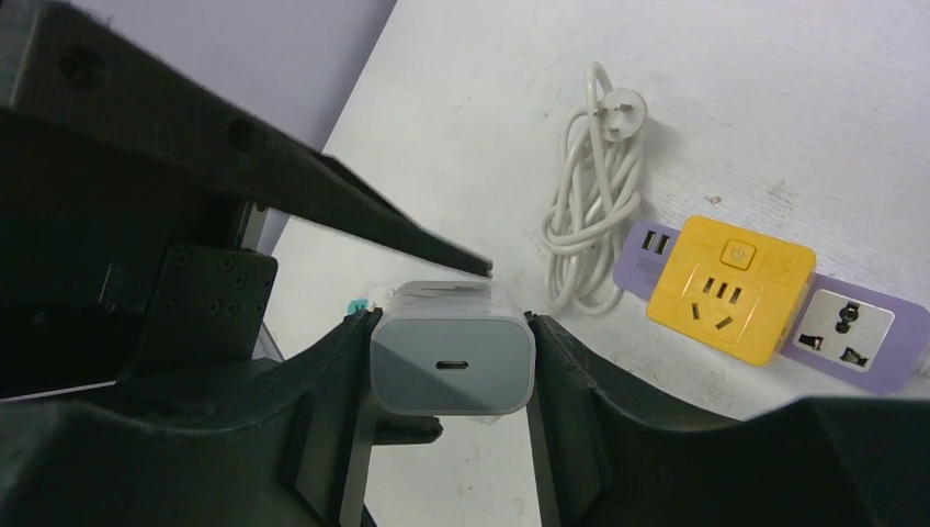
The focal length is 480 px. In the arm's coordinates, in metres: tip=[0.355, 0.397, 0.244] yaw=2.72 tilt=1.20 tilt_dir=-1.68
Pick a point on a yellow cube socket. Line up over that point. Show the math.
Yellow cube socket: pixel (734, 282)
Where the gripper would land: (451, 321)
Gap right in the image ~ 0.058 m
Gap up in the image ~ 0.025 m
Image right, in the arm's axes = (cos(yaw), sin(yaw)) = (cos(2.72), sin(2.72)) = (-0.912, 0.409)
Image up, in the arm's axes = (-sin(yaw), cos(yaw)) = (-0.409, -0.912)
Move = gap right * image right + gap up * image up = 0.058 * (-0.912, 0.409) + 0.025 * (-0.409, -0.912) = (-0.063, 0.001) m
Goal = tip + move = (0.355, 0.397) + (-0.063, 0.001) = (0.292, 0.398) m
Distance to move = sqrt((-0.063)**2 + 0.001**2) = 0.063 m
Lined up before the move (within 0.02 m)? 0.063 >= 0.02, so no
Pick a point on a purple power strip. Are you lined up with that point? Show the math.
Purple power strip: pixel (641, 264)
Where the gripper would land: (451, 321)
Gap right in the image ~ -0.004 m
Gap up in the image ~ 0.053 m
Image right, in the arm's axes = (cos(yaw), sin(yaw)) = (cos(2.72), sin(2.72)) = (-0.912, 0.409)
Image up, in the arm's axes = (-sin(yaw), cos(yaw)) = (-0.409, -0.912)
Move = gap right * image right + gap up * image up = -0.004 * (-0.912, 0.409) + 0.053 * (-0.409, -0.912) = (-0.018, -0.050) m
Goal = tip + move = (0.355, 0.397) + (-0.018, -0.050) = (0.337, 0.347) m
Distance to move = sqrt((-0.018)**2 + (-0.050)**2) = 0.053 m
Lined up (within 0.02 m)? 0.053 >= 0.02, so no
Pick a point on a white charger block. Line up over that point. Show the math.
White charger block: pixel (453, 340)
Where the gripper would land: (451, 321)
Gap right in the image ~ 0.022 m
Gap up in the image ~ -0.009 m
Image right, in the arm's axes = (cos(yaw), sin(yaw)) = (cos(2.72), sin(2.72)) = (-0.912, 0.409)
Image up, in the arm's axes = (-sin(yaw), cos(yaw)) = (-0.409, -0.912)
Move = gap right * image right + gap up * image up = 0.022 * (-0.912, 0.409) + (-0.009) * (-0.409, -0.912) = (-0.016, 0.017) m
Goal = tip + move = (0.355, 0.397) + (-0.016, 0.017) = (0.339, 0.414) m
Distance to move = sqrt((-0.016)**2 + 0.017**2) = 0.023 m
Lined up before the move (within 0.02 m)? 0.023 >= 0.02, so no
